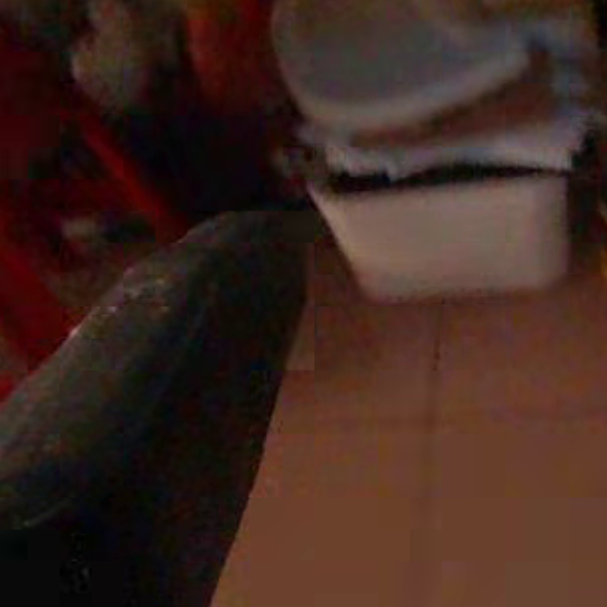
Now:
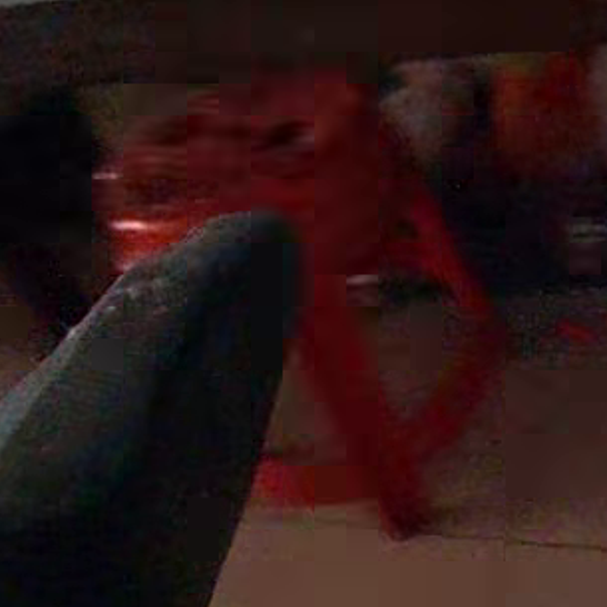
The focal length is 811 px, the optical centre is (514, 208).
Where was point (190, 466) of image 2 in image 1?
on the gripper
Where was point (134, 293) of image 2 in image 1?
on the gripper
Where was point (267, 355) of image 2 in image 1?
on the gripper
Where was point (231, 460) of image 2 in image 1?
on the gripper
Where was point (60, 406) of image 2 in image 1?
on the gripper
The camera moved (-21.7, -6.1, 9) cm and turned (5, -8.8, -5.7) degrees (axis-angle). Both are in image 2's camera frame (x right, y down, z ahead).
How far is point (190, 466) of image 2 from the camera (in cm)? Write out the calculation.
Same point in image 1: it moves with the camera, so can't triangulate
Depth by eye: about 6.8 cm
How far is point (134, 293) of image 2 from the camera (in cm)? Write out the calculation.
Same point in image 1: it moves with the camera, so can't triangulate
Depth by eye: about 7.3 cm
